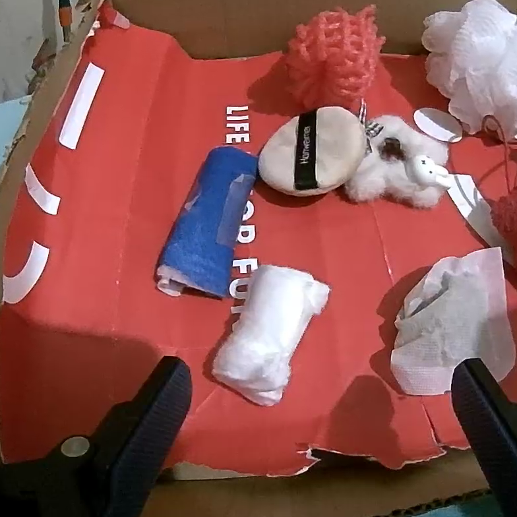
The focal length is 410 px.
Suppose a bug flipped the camera feed horizontally. Would the blue roll then show up to the left or right of the tissue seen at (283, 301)? -> Right.
Imagine showing someone this image flipped left-to-right; which object would they see farther right, the tissue or the blue roll? -> The blue roll.
